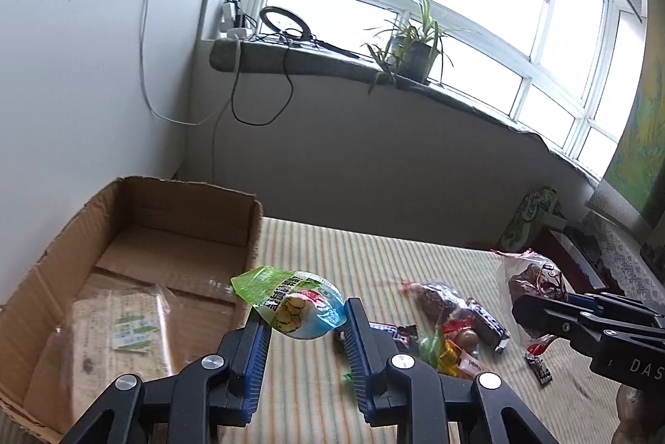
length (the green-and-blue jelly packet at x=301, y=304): 4.3 cm
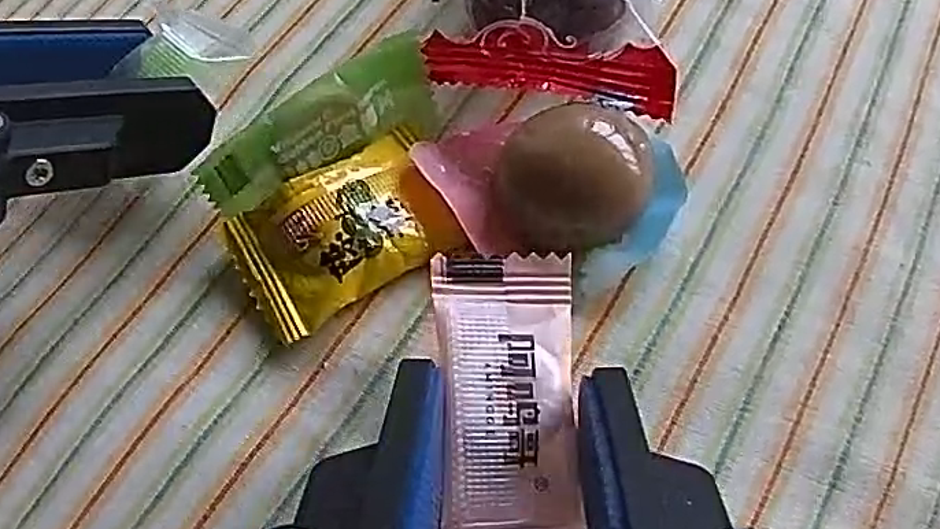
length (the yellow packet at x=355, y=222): 3.8 cm
